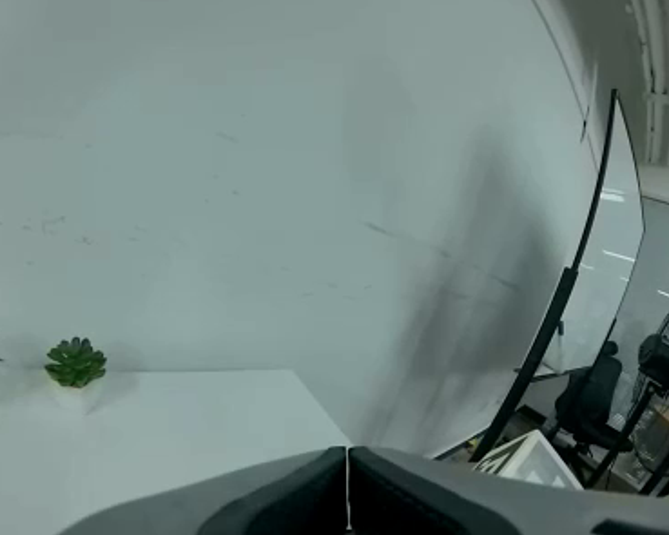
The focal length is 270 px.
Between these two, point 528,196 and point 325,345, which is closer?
point 325,345

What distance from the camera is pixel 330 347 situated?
613 mm

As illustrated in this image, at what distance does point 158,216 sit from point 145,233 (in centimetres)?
3.1

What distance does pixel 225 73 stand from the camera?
378mm

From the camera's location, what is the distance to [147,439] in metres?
0.24

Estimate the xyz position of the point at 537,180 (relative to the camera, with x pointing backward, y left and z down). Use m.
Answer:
(-0.982, -0.832, -0.393)

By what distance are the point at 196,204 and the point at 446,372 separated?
39.30 inches

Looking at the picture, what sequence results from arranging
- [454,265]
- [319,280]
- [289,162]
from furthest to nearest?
[454,265], [319,280], [289,162]

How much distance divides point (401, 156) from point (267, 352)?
0.51m

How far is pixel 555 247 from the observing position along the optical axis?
4.301 ft

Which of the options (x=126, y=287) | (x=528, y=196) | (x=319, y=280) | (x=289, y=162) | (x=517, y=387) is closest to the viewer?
(x=126, y=287)

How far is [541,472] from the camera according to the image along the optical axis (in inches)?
4.38

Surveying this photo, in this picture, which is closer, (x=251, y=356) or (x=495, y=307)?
(x=251, y=356)

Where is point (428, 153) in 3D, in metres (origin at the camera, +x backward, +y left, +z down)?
(-0.630, -0.222, -0.280)

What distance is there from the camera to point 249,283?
47.8cm

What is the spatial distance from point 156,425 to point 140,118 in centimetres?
41.5

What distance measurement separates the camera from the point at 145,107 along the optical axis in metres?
0.33

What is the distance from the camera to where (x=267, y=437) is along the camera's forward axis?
1.024 feet

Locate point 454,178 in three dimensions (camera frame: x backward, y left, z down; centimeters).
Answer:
(-69.9, -31.6, -24.6)

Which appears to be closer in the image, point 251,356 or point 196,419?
point 196,419

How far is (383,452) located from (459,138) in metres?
0.78

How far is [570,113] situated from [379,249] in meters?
1.41

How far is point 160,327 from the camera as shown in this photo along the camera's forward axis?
40.7 centimetres
